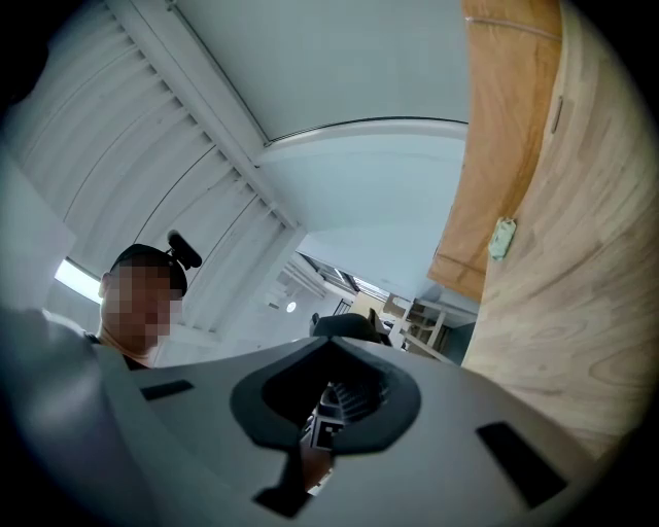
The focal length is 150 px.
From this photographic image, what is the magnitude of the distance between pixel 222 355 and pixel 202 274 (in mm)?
1209

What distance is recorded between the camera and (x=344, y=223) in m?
1.51

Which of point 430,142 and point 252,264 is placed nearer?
point 430,142

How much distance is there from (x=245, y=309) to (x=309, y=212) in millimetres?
1457

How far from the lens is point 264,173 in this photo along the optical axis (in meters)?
1.48

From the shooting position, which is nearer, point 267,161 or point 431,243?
point 431,243

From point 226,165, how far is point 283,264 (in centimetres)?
139.3

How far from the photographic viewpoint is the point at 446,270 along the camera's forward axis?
1024 mm

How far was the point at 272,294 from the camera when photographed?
4.79 metres

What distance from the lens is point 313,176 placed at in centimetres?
115.1

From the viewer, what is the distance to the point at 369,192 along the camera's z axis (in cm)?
98.2

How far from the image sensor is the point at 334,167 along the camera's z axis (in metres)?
0.95

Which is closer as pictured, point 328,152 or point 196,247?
point 328,152

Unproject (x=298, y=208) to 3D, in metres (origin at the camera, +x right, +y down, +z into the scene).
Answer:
(-0.374, -0.608, 1.773)

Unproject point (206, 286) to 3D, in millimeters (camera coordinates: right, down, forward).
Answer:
(-1429, 319, 1505)

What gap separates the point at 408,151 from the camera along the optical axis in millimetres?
580

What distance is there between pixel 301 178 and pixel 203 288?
1.62 meters

